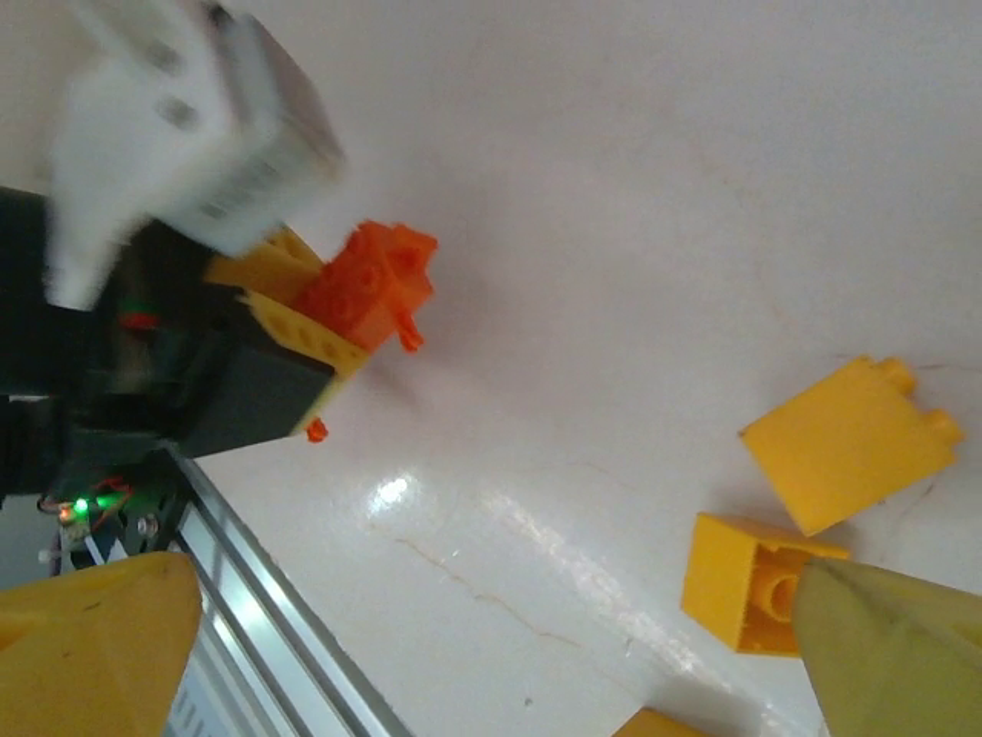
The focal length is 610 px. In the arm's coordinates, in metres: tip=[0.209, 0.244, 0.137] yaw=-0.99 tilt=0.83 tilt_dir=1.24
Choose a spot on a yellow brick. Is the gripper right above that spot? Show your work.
Yellow brick: at (850, 441)
Going straight down, the gripper lands at: (695, 526)
Error right in the picture ≈ 0.045 m
Error up in the picture ≈ 0.024 m
Picture right, in the arm's axes = (cos(yaw), sin(yaw)) = (cos(-0.99), sin(-0.99)) = (0.549, -0.836)
Picture up, in the arm's axes = (-sin(yaw), cos(yaw)) = (0.836, 0.549)
Move = error right × picture right + error up × picture up = 0.045 × (0.549, -0.836) + 0.024 × (0.836, 0.549) = (0.045, -0.024) m
Target = tip + move = (0.209, 0.244) + (0.045, -0.024) = (0.254, 0.220) m
Distance to move = √(0.045² + (-0.024)²) = 0.051 m
Lined up (within 0.02 m)? 0.051 ≥ 0.02, so no
